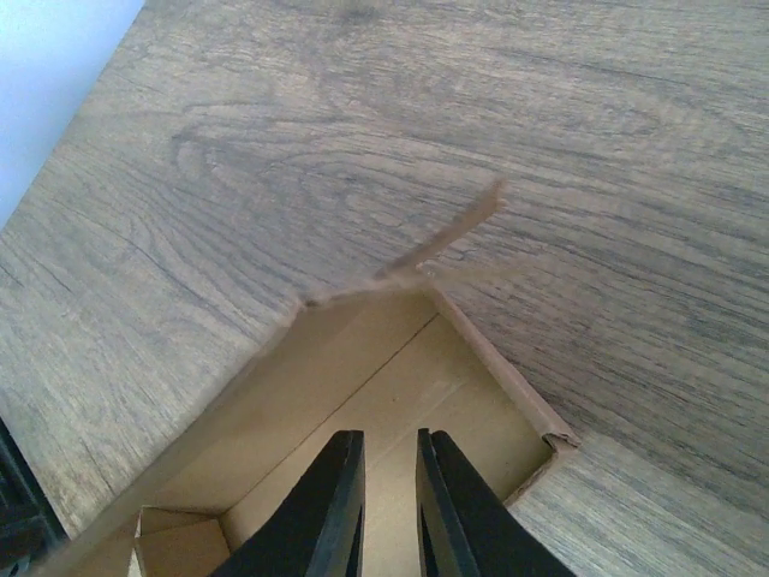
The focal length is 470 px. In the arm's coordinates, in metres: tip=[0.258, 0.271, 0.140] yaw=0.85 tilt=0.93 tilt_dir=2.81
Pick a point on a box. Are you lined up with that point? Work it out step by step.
Box: at (380, 357)
Spot straight below the gripper: (522, 473)
Offset right in the image ≈ -0.066 m
Offset up in the image ≈ 0.057 m
Image right, in the arm's axes = (cos(yaw), sin(yaw)) = (cos(0.85), sin(0.85)) = (0.660, 0.751)
Image up, in the arm's axes = (-sin(yaw), cos(yaw)) = (-0.751, 0.660)
Move = offset right · image right + offset up · image up = -0.066 · (0.660, 0.751) + 0.057 · (-0.751, 0.660) = (-0.086, -0.012) m
Target = tip + move = (0.258, 0.271) + (-0.086, -0.012) = (0.172, 0.259) m
Distance to move = √((-0.086)² + (-0.012)²) = 0.087 m
Lined up (within 0.02 m)? 0.087 ≥ 0.02, so no
